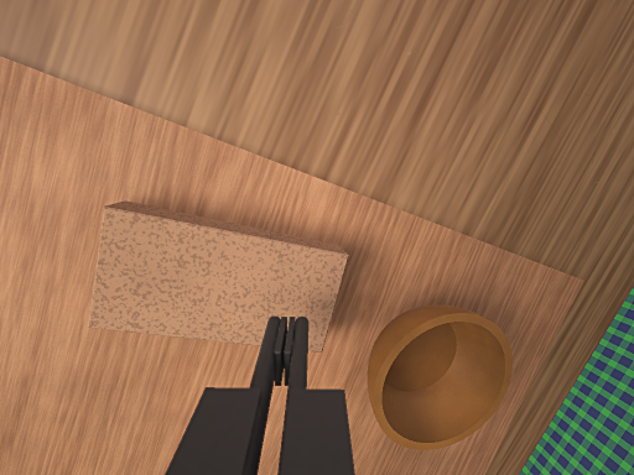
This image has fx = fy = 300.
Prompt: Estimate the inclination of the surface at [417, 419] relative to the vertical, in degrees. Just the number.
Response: 18

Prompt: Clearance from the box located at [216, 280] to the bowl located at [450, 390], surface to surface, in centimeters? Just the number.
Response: 2.8

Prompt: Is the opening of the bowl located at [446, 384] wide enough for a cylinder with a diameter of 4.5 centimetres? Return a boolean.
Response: true

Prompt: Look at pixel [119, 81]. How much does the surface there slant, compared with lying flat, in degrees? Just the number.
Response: 0

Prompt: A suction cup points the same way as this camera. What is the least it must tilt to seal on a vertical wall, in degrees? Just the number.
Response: 72

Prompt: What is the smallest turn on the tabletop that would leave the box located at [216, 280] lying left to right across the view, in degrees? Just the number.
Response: 14

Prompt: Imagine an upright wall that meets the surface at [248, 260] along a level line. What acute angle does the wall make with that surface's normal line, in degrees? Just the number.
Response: 0

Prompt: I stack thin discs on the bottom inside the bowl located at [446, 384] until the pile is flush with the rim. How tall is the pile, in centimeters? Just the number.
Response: 2.9

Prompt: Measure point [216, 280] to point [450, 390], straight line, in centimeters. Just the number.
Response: 16.6

